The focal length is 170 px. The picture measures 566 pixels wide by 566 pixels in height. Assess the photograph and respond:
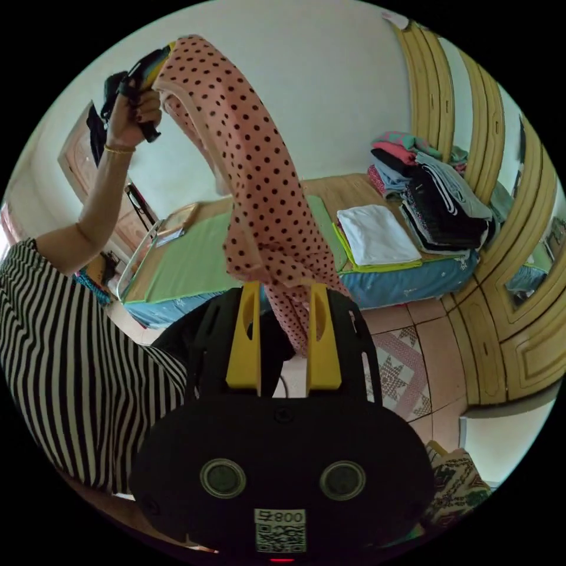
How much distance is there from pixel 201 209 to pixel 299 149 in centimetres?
120.9

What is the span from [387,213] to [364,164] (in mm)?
882

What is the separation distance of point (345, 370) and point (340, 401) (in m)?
0.02

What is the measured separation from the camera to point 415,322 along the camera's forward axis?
1.17m

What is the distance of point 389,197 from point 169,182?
7.188 ft

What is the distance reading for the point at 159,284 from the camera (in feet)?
3.56

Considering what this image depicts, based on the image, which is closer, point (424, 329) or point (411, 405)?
point (411, 405)

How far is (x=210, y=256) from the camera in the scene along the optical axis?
42.58 inches

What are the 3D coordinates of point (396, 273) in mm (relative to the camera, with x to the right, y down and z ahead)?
(603, -83, 783)

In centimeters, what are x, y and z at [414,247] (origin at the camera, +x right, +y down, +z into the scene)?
(70.0, -22.4, 72.7)

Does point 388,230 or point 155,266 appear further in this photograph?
point 155,266

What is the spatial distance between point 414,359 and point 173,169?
287.5 cm

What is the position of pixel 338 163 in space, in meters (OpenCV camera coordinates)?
(0.522, -1.249, 1.323)

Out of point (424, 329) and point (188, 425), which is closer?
point (188, 425)

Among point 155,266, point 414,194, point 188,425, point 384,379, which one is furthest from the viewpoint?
point 155,266

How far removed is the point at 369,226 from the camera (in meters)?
0.85

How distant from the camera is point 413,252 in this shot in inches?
28.37

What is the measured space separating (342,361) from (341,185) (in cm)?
165.9

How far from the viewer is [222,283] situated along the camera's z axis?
0.92m

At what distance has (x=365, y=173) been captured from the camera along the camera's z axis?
1.37 metres

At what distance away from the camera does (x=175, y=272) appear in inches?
43.42

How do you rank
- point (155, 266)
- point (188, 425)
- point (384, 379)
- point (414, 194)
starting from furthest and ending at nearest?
1. point (155, 266)
2. point (384, 379)
3. point (414, 194)
4. point (188, 425)

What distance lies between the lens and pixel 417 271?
0.76 metres
